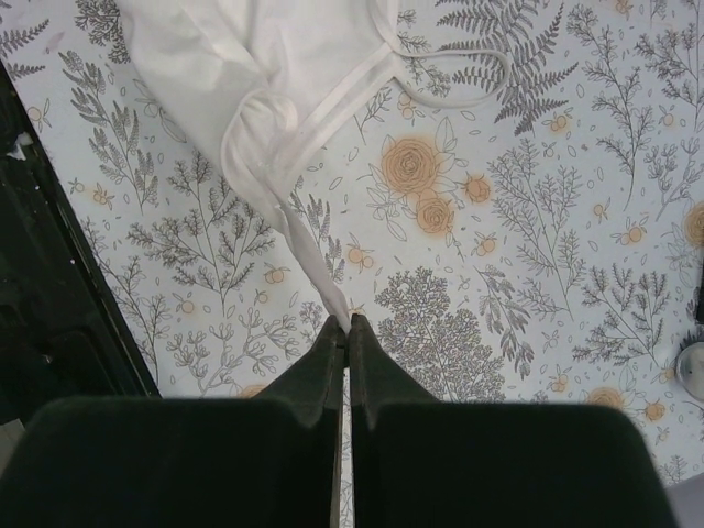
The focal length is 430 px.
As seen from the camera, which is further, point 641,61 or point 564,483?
point 641,61

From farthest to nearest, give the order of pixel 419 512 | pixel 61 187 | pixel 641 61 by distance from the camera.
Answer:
pixel 641 61
pixel 61 187
pixel 419 512

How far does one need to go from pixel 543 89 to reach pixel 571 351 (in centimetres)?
21.7

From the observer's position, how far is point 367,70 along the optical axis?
0.302 m

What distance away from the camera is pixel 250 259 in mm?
317

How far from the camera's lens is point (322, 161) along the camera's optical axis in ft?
1.019

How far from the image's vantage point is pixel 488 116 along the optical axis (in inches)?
12.67

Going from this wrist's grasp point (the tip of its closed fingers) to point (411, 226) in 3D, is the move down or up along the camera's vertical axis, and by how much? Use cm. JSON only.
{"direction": "up", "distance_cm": 5.2}

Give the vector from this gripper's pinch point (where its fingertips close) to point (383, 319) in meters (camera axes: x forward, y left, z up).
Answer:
(0.191, -0.026, -0.021)

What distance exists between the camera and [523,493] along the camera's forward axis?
0.097 feet

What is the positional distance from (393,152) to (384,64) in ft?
0.199

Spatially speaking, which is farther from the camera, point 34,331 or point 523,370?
point 523,370

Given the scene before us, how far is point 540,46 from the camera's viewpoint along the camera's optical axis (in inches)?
12.51

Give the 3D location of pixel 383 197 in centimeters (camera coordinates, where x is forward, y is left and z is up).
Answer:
(32.2, -2.3, 5.3)

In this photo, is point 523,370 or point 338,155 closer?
point 338,155

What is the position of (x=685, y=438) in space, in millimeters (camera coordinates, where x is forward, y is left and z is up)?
(407, -318, -161)

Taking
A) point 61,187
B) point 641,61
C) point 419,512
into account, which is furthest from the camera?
point 641,61

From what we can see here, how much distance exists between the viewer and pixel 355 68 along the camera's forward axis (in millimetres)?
300

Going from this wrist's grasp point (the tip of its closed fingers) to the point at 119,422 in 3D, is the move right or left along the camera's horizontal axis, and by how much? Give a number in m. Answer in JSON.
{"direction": "left", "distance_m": 0.017}

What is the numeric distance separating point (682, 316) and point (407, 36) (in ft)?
1.106

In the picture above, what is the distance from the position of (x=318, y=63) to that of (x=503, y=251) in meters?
0.198

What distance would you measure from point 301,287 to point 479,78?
0.202m

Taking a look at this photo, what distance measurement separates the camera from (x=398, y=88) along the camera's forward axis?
0.308 m

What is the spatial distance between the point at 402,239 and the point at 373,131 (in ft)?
0.269

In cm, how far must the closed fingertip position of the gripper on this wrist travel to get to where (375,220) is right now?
18.5

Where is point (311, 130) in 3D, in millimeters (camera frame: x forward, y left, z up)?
(305, 29, 98)

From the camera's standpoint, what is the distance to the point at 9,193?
0.287 metres
